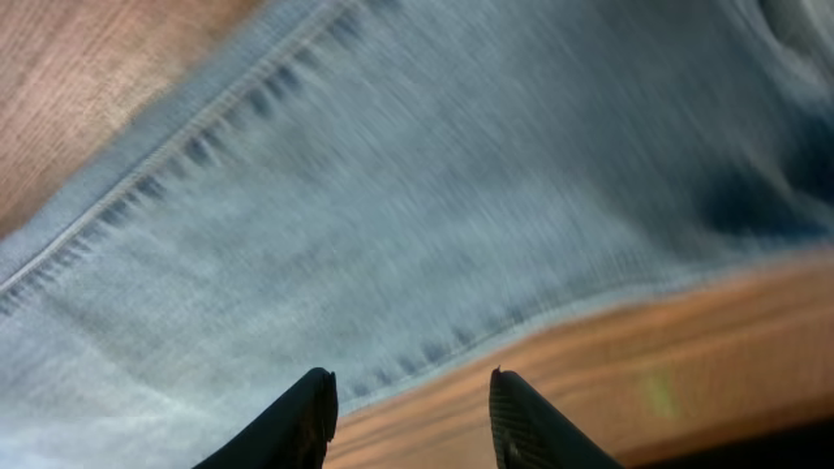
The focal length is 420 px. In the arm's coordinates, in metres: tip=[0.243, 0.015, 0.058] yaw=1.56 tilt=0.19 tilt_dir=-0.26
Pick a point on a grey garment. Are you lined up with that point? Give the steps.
Grey garment: pixel (435, 173)
Going straight down, the gripper lands at: (423, 217)
Error right in the picture ≈ 0.004 m
Error up in the picture ≈ 0.018 m
Picture right, in the arm's axes = (cos(yaw), sin(yaw)) = (cos(1.56), sin(1.56)) = (0.011, 1.000)
Picture up, in the arm's axes = (-sin(yaw), cos(yaw)) = (-1.000, 0.011)
Move = error right × picture right + error up × picture up = 0.004 × (0.011, 1.000) + 0.018 × (-1.000, 0.011) = (-0.018, 0.004) m
New position = tip + move = (0.243, 0.015) + (-0.018, 0.004) = (0.225, 0.019) m
Distance to move = √((-0.018)² + 0.004²) = 0.018 m
Lined up (within 0.02 m)? 0.018 < 0.02, so yes
